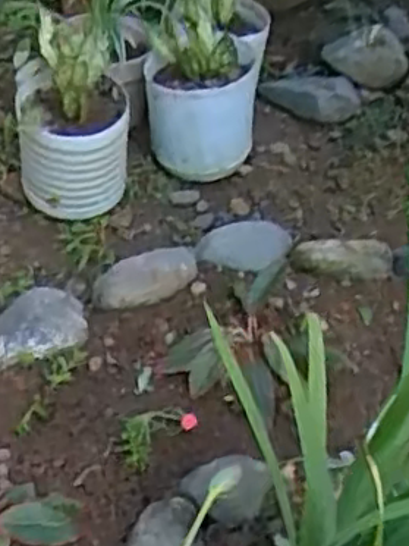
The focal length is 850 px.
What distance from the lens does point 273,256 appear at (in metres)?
1.100

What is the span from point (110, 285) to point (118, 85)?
1.008ft

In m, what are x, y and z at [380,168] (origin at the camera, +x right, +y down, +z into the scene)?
(0.271, -0.162, 1.304)

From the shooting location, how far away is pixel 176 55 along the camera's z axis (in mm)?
1166

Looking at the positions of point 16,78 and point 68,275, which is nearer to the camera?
point 68,275

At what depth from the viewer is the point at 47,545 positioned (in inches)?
32.12

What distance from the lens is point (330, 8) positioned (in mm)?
1519

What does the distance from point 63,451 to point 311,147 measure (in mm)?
653

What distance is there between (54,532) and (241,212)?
1.884 ft

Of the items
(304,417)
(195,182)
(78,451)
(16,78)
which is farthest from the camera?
(16,78)

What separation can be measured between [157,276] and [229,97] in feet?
0.953

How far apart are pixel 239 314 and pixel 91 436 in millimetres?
227

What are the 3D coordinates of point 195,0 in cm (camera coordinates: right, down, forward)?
(-1.3, -41.3, 127.2)

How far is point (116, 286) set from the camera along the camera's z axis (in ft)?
3.395

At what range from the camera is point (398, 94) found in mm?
1392

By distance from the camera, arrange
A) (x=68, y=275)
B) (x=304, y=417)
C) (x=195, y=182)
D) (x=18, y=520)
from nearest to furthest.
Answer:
(x=304, y=417)
(x=18, y=520)
(x=68, y=275)
(x=195, y=182)

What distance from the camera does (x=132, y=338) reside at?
3.305 feet

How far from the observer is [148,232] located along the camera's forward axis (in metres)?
1.218

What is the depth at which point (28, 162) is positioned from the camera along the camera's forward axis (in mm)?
1128

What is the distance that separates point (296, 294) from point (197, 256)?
0.136m

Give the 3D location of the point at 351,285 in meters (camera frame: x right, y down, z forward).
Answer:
(0.187, 0.016, 1.088)

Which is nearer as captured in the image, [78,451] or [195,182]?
[78,451]

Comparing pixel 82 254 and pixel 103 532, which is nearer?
pixel 103 532
